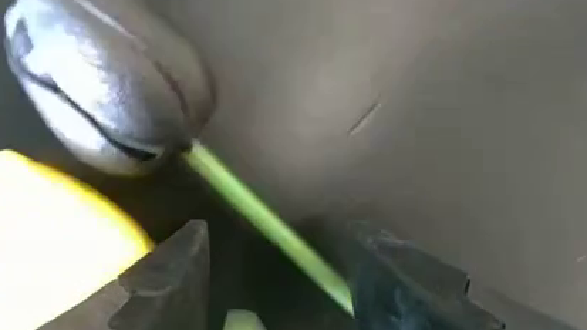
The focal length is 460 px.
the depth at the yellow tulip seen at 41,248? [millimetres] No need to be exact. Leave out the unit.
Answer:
86
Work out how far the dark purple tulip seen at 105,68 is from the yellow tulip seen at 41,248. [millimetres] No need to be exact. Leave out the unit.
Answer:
38
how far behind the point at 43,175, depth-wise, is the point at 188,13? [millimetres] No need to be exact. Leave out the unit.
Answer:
20
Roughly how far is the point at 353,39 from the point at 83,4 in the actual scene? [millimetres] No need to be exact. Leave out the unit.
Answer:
67
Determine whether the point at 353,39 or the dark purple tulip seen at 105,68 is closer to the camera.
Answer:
dark purple tulip seen at 105,68
